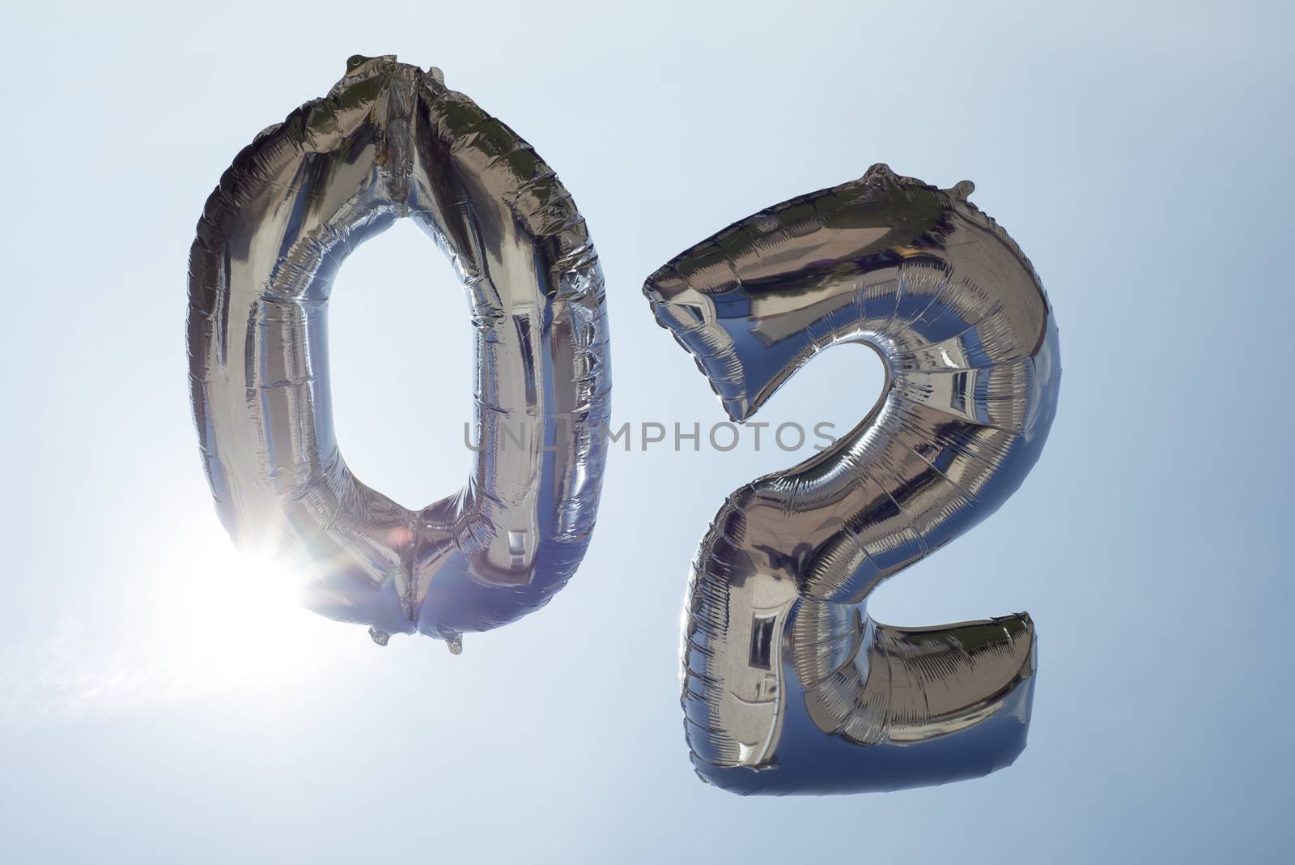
Between the spot at pixel <821, 302> and the silver foil balloon at <863, 491>, the distance is 0.29 m.
The real-world distance between the spot at pixel <507, 395> and the spot at pixel <959, 640> is approximately 0.76 m.
The camera is separated from the spot at pixel <739, 585> by 2.58 m.
From where the picture was taken, the silver foil balloon at <863, 491> is about 2.55 m away.
In camera coordinates, the spot at pixel <959, 640> has a depth of 2.73 m.
From the lens, the spot at pixel <821, 302> is about 2.42 m away.
